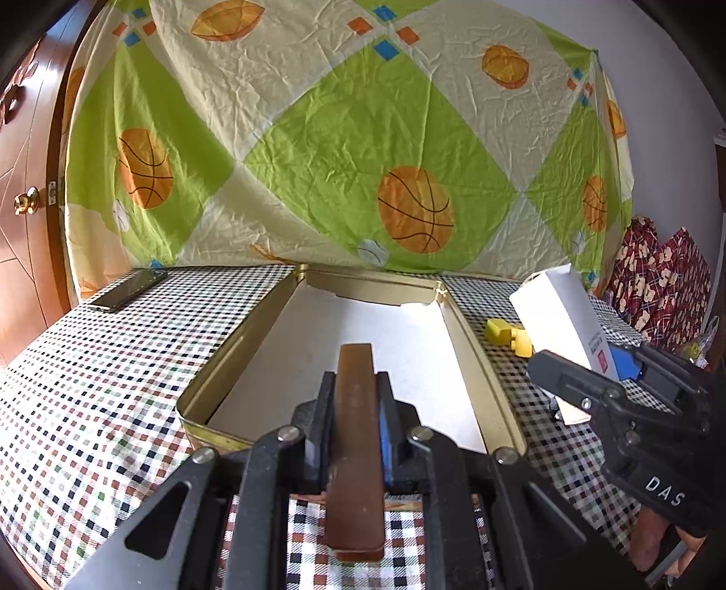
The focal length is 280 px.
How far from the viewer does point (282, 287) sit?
0.307 meters

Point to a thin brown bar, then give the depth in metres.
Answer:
(355, 435), 0.083 metres

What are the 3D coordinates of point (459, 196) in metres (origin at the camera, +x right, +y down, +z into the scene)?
(0.198, -0.215, 0.466)

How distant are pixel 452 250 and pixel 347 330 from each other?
321mm

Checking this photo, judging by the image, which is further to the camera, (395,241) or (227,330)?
(395,241)

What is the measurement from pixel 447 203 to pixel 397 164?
12.0 cm

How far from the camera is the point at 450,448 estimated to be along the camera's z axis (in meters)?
0.070

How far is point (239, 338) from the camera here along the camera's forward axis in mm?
208

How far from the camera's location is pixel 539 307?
0.370ft

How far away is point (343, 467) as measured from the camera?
7.2 centimetres

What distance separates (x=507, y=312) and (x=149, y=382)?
0.502 metres

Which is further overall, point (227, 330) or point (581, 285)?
point (227, 330)

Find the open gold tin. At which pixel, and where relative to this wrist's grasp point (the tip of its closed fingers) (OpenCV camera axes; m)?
(471, 339), offset (0.104, -0.009, 0.101)

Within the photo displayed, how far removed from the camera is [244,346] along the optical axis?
21.8cm

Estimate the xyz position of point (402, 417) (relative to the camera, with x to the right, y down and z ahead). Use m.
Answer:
(0.016, 0.036, 0.089)

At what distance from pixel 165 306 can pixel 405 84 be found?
0.530 meters

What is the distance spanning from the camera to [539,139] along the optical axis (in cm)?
42.5

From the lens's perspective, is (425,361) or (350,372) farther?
(425,361)

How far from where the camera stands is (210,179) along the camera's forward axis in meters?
0.401
